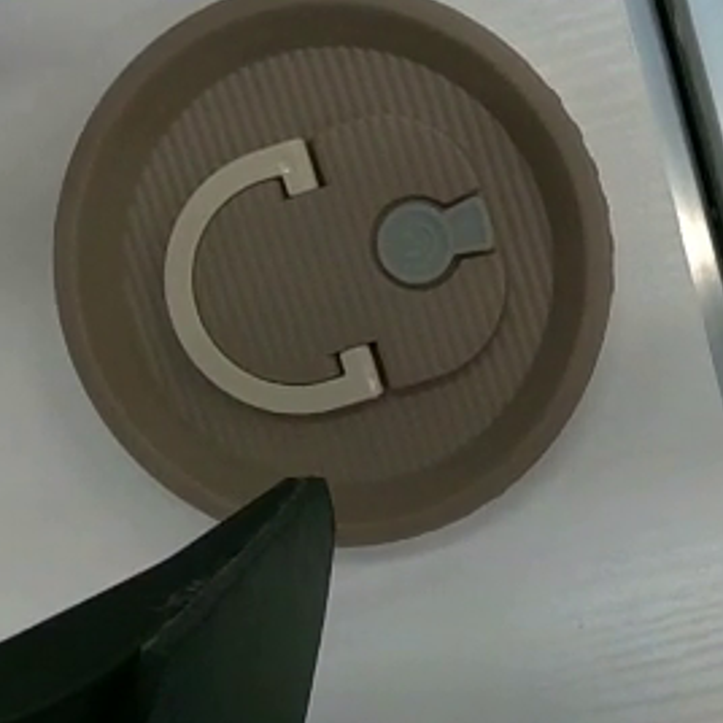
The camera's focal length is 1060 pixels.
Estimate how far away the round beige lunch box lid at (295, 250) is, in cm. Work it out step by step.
Physical size ≈ 11.5 cm
Edges: (60, 200), (606, 316)
Size in the image = √((606 − 60)² + (316 − 200)²) = 558 px
Distance from the camera = focal length × physical size / size in the image = 1060 × 11.5 / 558 = 21.8 cm
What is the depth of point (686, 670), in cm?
23.9
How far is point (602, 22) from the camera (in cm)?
22.4
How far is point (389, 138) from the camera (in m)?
0.212
